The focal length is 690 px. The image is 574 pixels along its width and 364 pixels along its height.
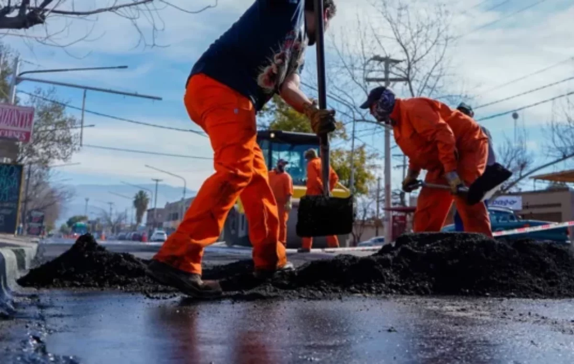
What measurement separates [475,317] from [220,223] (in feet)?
4.44

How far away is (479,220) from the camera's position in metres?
5.45

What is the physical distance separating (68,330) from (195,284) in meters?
1.10

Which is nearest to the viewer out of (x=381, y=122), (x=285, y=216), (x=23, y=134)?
(x=381, y=122)

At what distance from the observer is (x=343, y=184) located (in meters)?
38.0

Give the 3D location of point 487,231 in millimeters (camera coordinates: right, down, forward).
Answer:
(1571, 391, 5402)

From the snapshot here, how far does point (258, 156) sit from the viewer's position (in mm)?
3951

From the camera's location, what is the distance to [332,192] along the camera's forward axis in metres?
15.5

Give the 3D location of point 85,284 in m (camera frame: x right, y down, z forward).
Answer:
(-1.19, 0.61, 4.08)

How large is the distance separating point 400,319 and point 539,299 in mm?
1408

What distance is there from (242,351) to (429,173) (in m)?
4.03

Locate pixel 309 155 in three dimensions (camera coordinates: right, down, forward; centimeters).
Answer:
(41, -49, 1286)

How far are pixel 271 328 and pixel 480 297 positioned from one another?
1.73 metres

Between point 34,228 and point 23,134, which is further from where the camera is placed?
point 34,228

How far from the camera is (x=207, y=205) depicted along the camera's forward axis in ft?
11.4

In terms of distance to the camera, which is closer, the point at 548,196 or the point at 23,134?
the point at 23,134

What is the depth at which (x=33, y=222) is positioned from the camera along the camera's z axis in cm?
4312

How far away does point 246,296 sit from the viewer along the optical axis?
349 cm

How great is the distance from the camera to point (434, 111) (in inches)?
218

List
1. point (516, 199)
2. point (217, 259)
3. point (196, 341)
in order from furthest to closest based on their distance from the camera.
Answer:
1. point (516, 199)
2. point (217, 259)
3. point (196, 341)

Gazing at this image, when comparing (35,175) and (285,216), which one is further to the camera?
(35,175)

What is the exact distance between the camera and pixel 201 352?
6.61ft

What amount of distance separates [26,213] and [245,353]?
57740 millimetres
